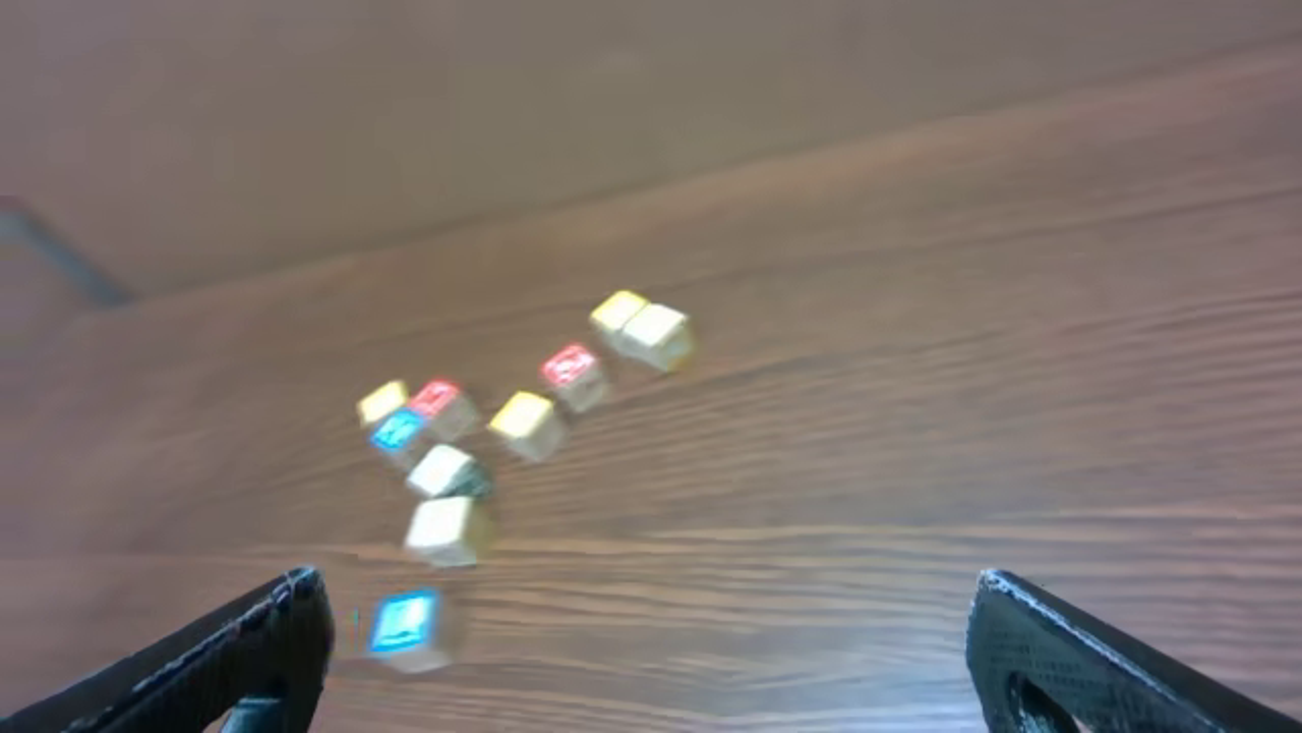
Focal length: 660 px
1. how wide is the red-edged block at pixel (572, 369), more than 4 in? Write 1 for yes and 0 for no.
0
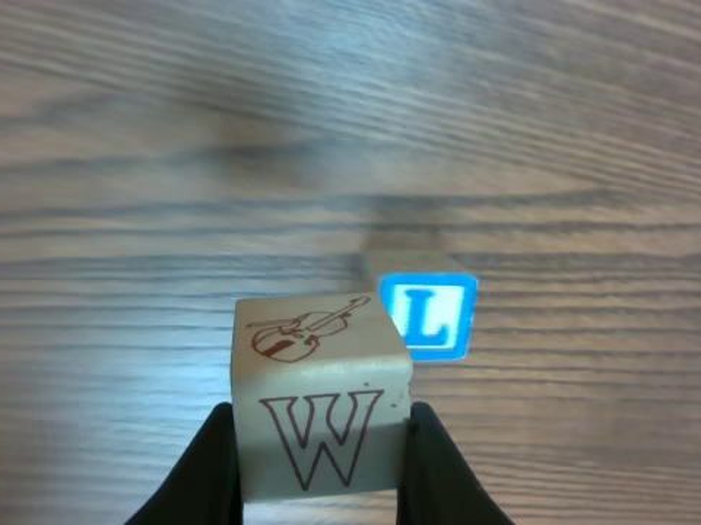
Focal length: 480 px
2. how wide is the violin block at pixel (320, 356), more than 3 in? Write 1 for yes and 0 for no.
0
